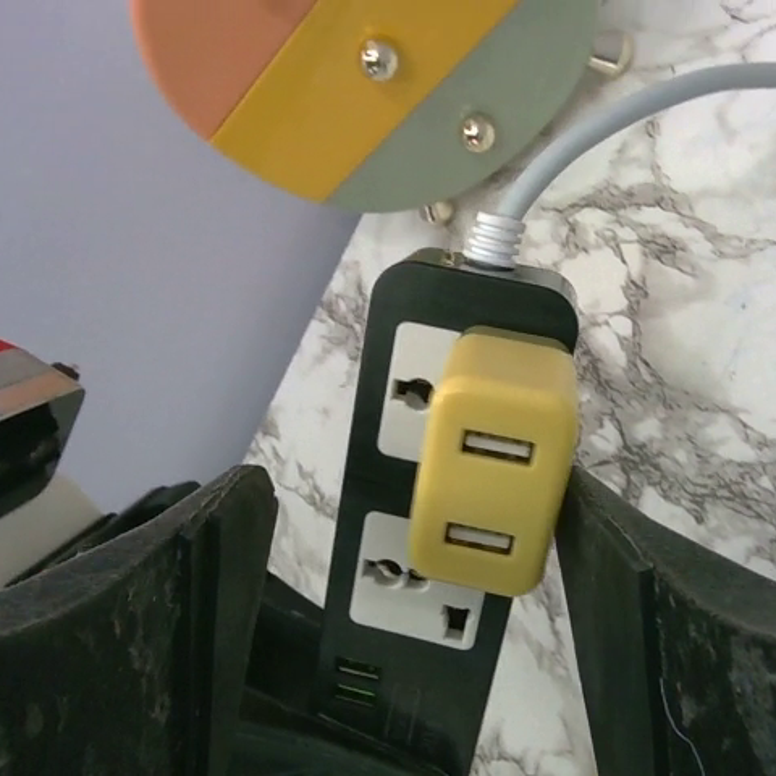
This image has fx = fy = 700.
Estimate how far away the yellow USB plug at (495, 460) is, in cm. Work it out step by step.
Actual size ~ 2.7 cm
Edge pixels: (424, 446), (568, 476)
Apparent size = sqrt((568 - 424)**2 + (476 - 446)**2) = 147 px
Distance from the camera = focal length * actual size / apparent size = 700 * 2.7 / 147 = 12.9 cm
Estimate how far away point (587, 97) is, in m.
0.44
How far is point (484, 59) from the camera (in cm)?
38.3
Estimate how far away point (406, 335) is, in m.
0.16
